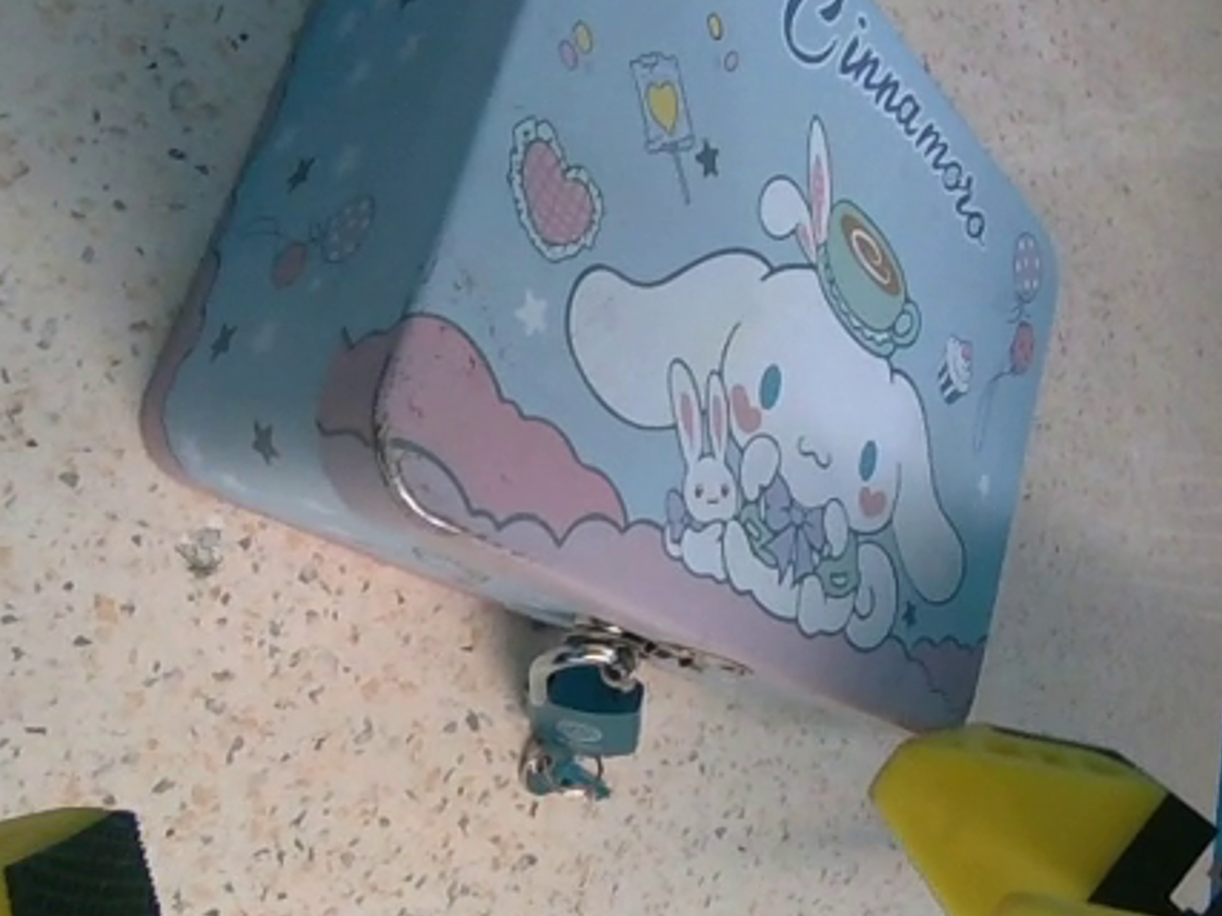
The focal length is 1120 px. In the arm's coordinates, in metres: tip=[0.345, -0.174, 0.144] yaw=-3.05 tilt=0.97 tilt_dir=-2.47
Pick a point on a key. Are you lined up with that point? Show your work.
Key: pixel (556, 768)
Spot straight below the gripper: (58, 673)
Gap right in the image ≈ 0.102 m
Gap up in the image ≈ -0.035 m
Image right, in the arm's axes = (cos(yaw), sin(yaw)) = (cos(-3.05), sin(-3.05)) = (-0.996, -0.091)
Image up, in the arm's axes = (-sin(yaw), cos(yaw)) = (0.091, -0.996)
Move = gap right · image right + gap up · image up = 0.102 · (-0.996, -0.091) + (-0.035) · (0.091, -0.996) = (-0.105, 0.026) m
Target = tip + move = (0.345, -0.174) + (-0.105, 0.026) = (0.240, -0.148) m
Length of the move = √((-0.105)² + 0.026²) = 0.108 m
Lined up (within 0.02 m)? 0.108 ≥ 0.02, so no
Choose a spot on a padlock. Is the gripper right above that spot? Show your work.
Padlock: pixel (593, 699)
Spot straight below the gripper: (58, 673)
Gap right in the image ≈ 0.098 m
Gap up in the image ≈ -0.017 m
Image right, in the arm's axes = (cos(yaw), sin(yaw)) = (cos(-3.05), sin(-3.05)) = (-0.996, -0.091)
Image up, in the arm's axes = (-sin(yaw), cos(yaw)) = (0.091, -0.996)
Move = gap right · image right + gap up · image up = 0.098 · (-0.996, -0.091) + (-0.017) · (0.091, -0.996) = (-0.099, 0.008) m
Target = tip + move = (0.345, -0.174) + (-0.099, 0.008) = (0.246, -0.166) m
Length of the move = √((-0.099)² + 0.008²) = 0.099 m
Lined up (within 0.02 m)? 0.099 ≥ 0.02, so no
